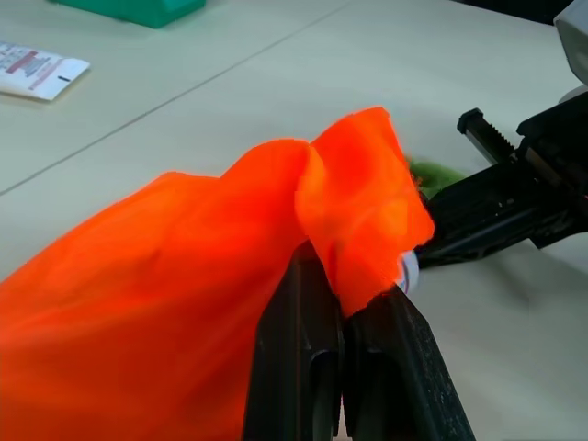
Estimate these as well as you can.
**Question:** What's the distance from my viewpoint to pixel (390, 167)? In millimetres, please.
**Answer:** It's about 82mm away.

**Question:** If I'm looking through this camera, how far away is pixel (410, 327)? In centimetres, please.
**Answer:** Roughly 6.3cm.

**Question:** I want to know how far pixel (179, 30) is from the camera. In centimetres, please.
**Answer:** Looks like 36.9cm.

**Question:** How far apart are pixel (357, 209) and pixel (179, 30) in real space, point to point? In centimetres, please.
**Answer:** It comes to 37.7cm.

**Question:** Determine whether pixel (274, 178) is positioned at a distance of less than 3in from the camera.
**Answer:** no

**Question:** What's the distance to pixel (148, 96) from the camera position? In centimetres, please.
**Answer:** Depth: 27.5cm.

